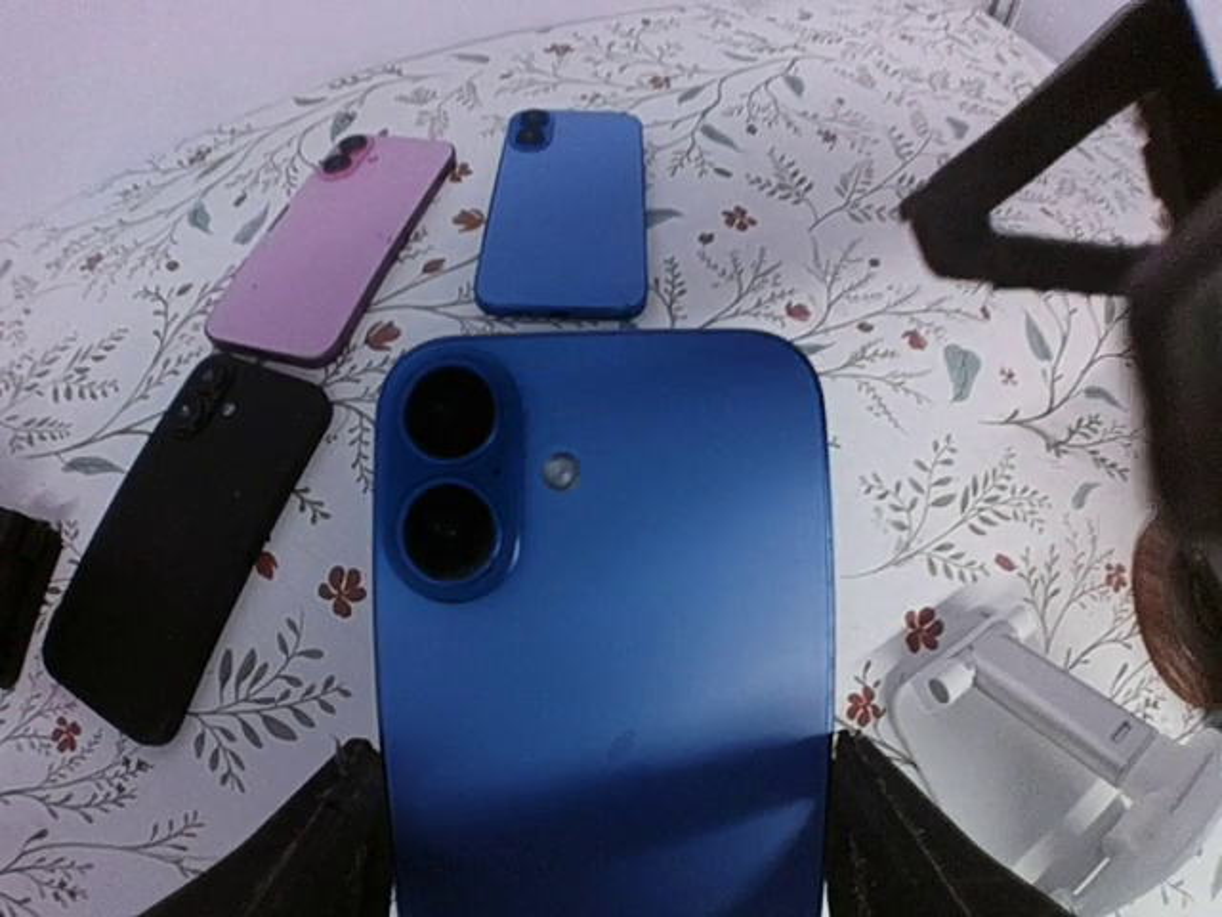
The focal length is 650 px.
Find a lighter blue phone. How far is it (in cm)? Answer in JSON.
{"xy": [558, 213], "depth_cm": 28.0}
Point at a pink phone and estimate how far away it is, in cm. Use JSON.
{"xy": [329, 251], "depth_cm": 26.5}
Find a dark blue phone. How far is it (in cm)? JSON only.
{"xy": [602, 612], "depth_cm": 9.2}
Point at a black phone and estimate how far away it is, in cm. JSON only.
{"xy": [182, 545], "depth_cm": 19.7}
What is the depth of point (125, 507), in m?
0.201
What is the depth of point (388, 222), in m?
0.274
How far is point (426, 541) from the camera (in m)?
0.094
